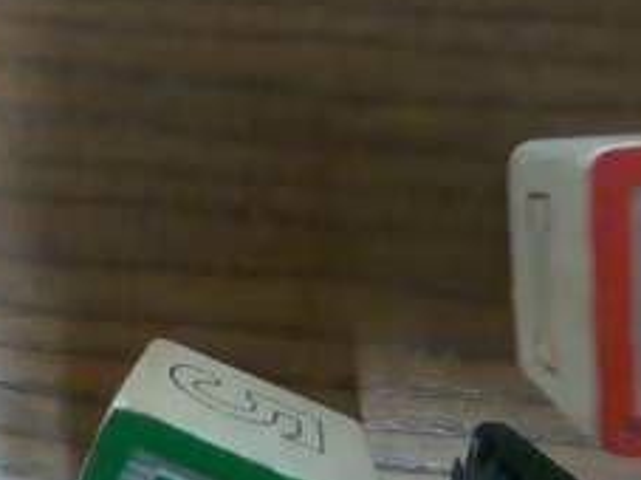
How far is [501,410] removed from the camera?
126mm

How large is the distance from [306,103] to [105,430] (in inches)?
1.98

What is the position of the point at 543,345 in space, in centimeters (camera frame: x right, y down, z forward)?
(2.5, 1.2, 11.1)

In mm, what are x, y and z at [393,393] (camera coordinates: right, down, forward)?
(9, 20, 125)

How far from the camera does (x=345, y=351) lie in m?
0.12

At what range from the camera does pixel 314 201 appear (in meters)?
0.12

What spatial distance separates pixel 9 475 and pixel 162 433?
0.04m

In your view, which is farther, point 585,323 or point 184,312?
point 184,312

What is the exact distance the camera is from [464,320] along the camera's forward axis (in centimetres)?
12.4

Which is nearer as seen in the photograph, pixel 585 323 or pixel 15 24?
pixel 585 323

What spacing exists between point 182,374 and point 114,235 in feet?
0.07

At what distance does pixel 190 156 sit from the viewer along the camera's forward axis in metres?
0.12

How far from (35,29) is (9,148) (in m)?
0.02

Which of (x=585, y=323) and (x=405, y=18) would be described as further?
(x=405, y=18)

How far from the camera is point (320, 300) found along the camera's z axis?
12.3 cm

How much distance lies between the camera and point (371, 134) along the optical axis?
0.397 feet

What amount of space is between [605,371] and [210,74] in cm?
5.9

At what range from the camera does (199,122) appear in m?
0.12

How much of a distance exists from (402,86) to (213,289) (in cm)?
3.6

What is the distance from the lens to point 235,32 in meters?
0.12

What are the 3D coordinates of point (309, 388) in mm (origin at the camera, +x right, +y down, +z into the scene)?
(-2, 19, 124)
